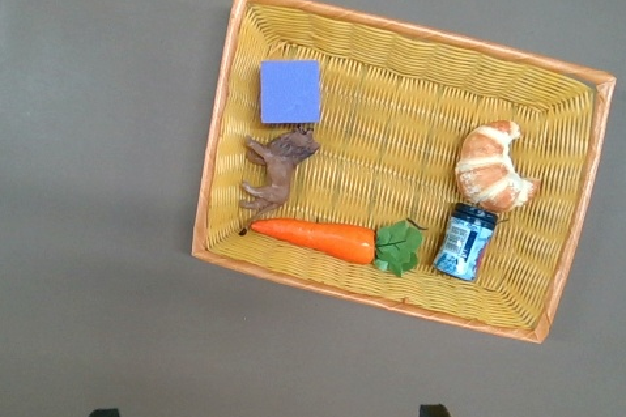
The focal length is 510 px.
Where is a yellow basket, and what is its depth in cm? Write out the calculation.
Position in the image: (405, 89)
Edges: (212, 123), (586, 210)
Apparent span = √((586 - 212)² + (210 - 123)²) = 384 px
True span ≈ 39.3 cm
Distance = focal length · true span / apparent span = 510 · 39.3 / 384 = 52.2 cm
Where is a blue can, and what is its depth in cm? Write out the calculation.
Position in the image: (469, 230)
Edges: (453, 275), (477, 208)
Apparent span = √((477 - 453)² + (275 - 208)²) = 71 px
True span ≈ 7.6 cm
Distance = focal length · true span / apparent span = 510 · 7.6 / 71 = 54.6 cm
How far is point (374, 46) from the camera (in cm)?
52.8
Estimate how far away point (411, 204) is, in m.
0.583
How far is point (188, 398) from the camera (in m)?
0.620
